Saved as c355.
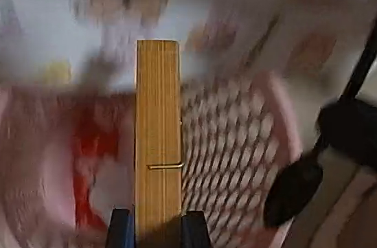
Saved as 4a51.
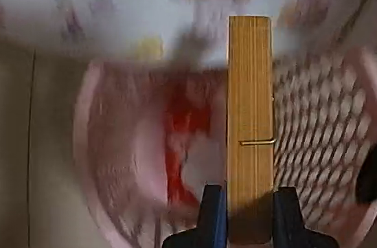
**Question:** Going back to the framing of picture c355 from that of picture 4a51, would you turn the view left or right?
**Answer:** right

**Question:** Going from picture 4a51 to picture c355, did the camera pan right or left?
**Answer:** right

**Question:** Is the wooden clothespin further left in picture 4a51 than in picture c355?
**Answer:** no

